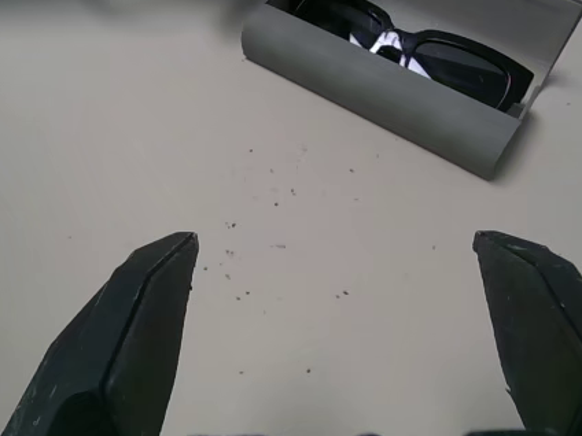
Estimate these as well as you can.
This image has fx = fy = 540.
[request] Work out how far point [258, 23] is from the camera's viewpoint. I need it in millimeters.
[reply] roughly 290 mm
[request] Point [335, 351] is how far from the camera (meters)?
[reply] roughly 0.215 m
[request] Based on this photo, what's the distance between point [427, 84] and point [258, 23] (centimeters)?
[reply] roughly 9.6 cm
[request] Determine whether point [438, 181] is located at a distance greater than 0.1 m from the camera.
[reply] yes
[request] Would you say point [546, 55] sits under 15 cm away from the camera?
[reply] no
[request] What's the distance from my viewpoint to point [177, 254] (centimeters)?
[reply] roughly 10.9 cm
